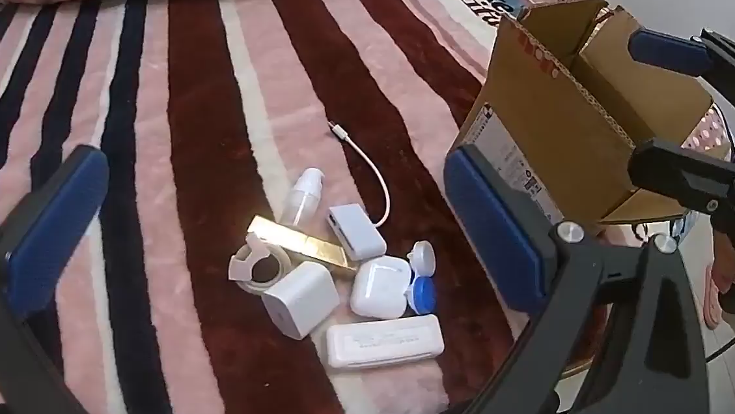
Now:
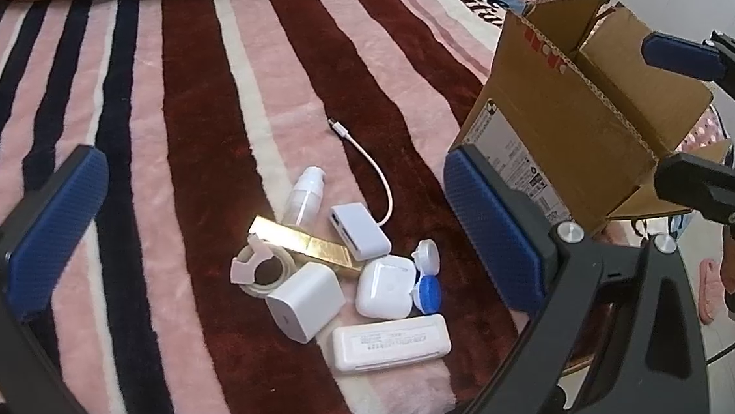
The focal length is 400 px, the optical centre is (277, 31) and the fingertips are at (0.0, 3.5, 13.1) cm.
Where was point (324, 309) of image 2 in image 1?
[319, 307]
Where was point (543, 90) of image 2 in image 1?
[536, 94]
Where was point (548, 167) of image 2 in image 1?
[542, 171]
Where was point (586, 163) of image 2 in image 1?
[578, 167]
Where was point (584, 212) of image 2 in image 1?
[577, 215]
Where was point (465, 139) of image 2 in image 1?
[464, 141]
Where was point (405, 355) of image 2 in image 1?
[398, 354]
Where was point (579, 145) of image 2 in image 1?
[571, 149]
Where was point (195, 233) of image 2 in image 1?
[195, 231]
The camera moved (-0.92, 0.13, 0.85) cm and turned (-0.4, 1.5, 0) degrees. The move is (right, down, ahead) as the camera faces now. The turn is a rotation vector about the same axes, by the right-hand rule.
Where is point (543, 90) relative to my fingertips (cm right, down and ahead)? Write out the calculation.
Same point in image 1: (536, 94)
Lens distortion: too large to triangulate
Depth by eye ≈ 22.0 cm
Right of the camera ≈ 17.6 cm
Down from the camera ≈ 3.9 cm
From the fingertips = (right, down, depth) − fingertips = (17.6, 3.9, 22.0) − (0.0, 3.5, 13.1) = (17.6, 0.4, 8.9) cm
Would closing now pinch that exact spot? no
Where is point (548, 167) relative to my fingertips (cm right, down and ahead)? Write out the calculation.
Same point in image 1: (542, 171)
Lens distortion: too large to triangulate
Depth by eye ≈ 22.0 cm
Right of the camera ≈ 18.9 cm
Down from the camera ≈ 9.5 cm
From the fingertips = (right, down, depth) − fingertips = (18.9, 9.5, 22.0) − (0.0, 3.5, 13.1) = (18.9, 6.0, 8.9) cm
Would closing now pinch that exact spot? no
